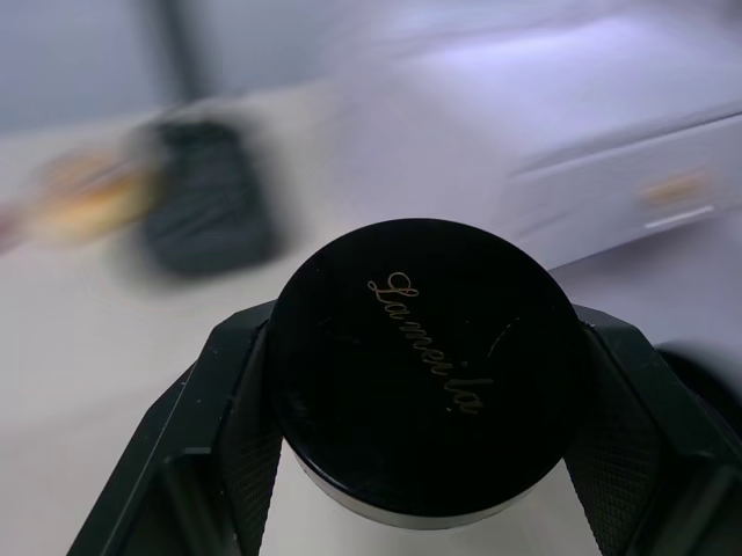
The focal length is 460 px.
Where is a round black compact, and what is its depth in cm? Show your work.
Location: (426, 359)
Edge pixels: (344, 236), (509, 503)
Apparent span = √((509 − 344)² + (503 − 236)²) = 314 px
Physical span ≈ 5.0 cm
Distance from the camera = focal length × physical span / apparent span = 460 × 5.0 / 314 = 7.3 cm
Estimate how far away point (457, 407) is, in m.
0.068
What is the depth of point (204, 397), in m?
0.062
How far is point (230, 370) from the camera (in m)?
0.066
